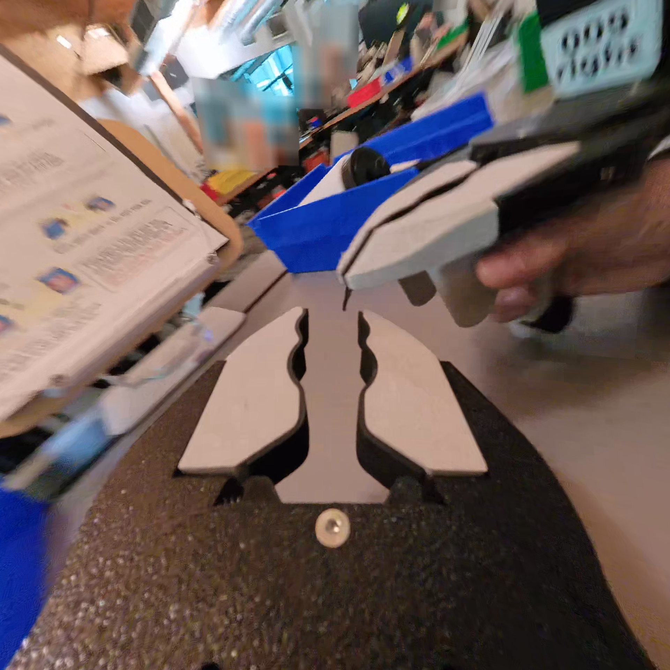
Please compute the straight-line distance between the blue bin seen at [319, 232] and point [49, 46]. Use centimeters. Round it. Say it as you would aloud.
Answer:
six hundred ninety-two centimetres
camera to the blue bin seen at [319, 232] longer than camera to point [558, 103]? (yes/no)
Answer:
yes
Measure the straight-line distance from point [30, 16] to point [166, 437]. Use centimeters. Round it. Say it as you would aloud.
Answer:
six hundred forty-four centimetres
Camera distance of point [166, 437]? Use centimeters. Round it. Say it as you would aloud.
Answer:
seven centimetres
